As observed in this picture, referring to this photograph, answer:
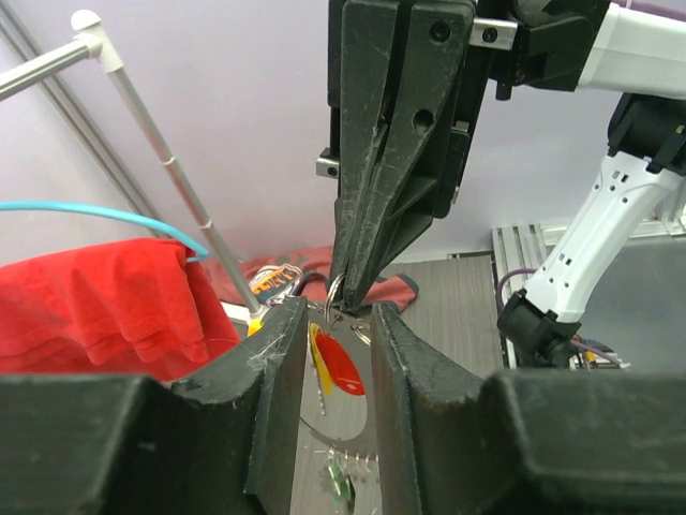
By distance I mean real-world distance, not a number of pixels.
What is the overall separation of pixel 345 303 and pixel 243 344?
0.074 m

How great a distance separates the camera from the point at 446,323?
2.334ft

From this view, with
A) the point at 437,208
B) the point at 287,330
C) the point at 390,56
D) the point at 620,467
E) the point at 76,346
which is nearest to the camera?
the point at 620,467

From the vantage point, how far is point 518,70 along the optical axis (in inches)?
9.51

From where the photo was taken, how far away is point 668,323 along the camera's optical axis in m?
0.601

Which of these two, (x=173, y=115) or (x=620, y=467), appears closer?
(x=620, y=467)

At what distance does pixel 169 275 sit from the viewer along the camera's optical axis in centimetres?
45.5

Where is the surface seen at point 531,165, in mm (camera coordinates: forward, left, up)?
(729, -328, 164)

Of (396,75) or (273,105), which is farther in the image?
(273,105)

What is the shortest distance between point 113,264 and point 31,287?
0.291ft

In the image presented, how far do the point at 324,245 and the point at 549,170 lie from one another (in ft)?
1.543

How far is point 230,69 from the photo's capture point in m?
0.689

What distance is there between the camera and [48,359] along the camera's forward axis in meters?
0.503

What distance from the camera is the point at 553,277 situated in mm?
492

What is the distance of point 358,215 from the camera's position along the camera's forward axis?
0.169m

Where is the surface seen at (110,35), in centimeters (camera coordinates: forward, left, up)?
(67.8, 37.9, 36.5)

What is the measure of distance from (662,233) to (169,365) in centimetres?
82.3
